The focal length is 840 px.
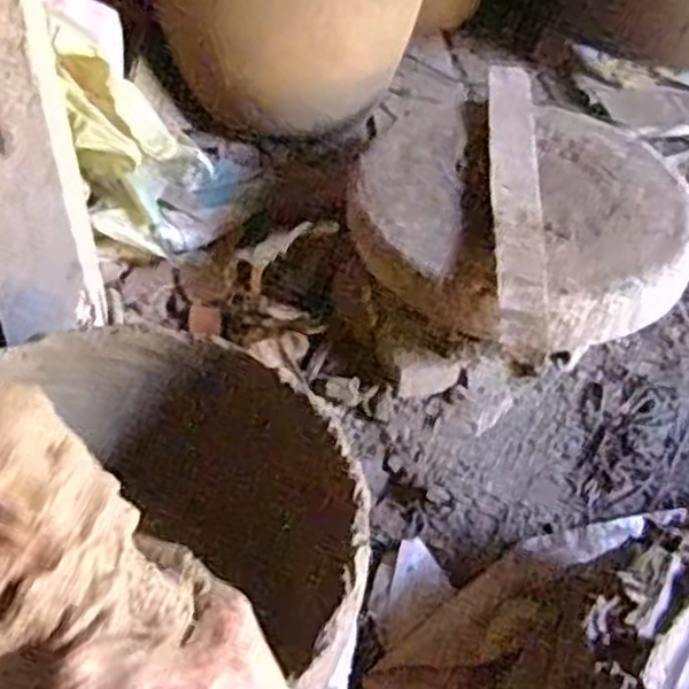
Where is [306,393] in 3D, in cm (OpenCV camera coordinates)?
(-3.3, 4.3, 72.9)

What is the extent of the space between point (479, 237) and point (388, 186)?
0.409 feet

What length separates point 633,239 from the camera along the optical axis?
34.13 inches

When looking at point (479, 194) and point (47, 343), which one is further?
point (479, 194)

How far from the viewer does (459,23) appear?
1.40 meters

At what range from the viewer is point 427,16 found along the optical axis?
139.5 cm

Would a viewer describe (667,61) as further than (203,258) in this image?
Yes

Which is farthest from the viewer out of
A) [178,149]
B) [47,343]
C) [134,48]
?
[134,48]

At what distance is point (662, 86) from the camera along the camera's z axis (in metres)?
1.23

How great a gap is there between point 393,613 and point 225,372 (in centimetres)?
30.6

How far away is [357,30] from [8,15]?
475 millimetres

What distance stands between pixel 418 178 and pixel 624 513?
437mm

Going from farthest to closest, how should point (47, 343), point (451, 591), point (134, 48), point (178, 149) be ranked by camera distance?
point (134, 48) > point (178, 149) > point (451, 591) > point (47, 343)

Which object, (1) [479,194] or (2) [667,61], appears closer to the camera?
(1) [479,194]

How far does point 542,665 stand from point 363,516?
247mm

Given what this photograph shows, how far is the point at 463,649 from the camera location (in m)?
0.84

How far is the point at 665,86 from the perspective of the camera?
1.22 m

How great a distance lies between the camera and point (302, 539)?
680 mm

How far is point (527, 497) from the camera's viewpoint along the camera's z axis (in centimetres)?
94.2

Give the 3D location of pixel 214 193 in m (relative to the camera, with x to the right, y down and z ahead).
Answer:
(-0.166, -0.192, 1.075)

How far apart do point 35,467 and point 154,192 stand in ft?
2.44

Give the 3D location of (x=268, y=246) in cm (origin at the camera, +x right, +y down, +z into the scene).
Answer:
(-9.3, -12.0, 103.2)

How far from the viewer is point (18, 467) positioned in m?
0.33
